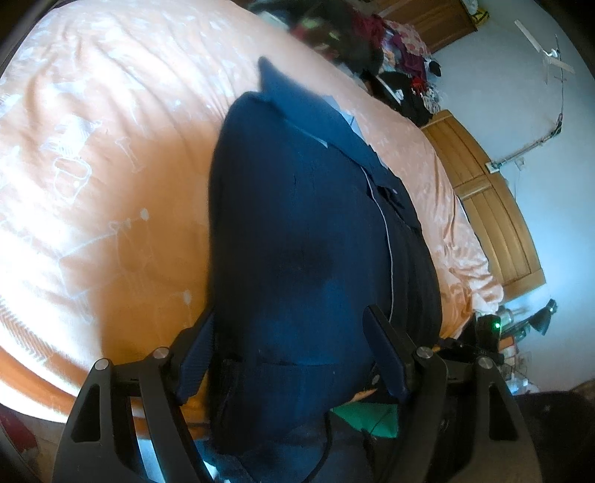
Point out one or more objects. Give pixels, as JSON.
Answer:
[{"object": "dark navy garment", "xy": [305, 238]}, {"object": "orange bedsheet", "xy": [93, 178]}]

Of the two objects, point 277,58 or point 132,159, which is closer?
point 132,159

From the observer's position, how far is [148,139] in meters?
0.135

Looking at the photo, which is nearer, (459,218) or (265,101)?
(265,101)

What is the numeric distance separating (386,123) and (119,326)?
1.219 metres

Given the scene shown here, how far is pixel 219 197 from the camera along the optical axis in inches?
6.40

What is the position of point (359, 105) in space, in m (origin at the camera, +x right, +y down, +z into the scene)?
(0.261, -0.581, 0.789)

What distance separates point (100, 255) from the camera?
0.298 feet

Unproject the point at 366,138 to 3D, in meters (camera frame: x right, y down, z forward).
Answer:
(0.226, -0.344, 0.649)

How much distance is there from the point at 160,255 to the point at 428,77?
7.501 feet

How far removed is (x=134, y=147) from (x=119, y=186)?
0.038 m

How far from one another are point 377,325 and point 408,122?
1586mm

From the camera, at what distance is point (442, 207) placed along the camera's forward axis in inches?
35.22

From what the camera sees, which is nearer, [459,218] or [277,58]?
[277,58]

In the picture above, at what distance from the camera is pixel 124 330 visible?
89 millimetres

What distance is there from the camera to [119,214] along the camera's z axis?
0.347ft

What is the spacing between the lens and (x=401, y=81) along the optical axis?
1.275 meters

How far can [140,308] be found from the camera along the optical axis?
0.329 ft
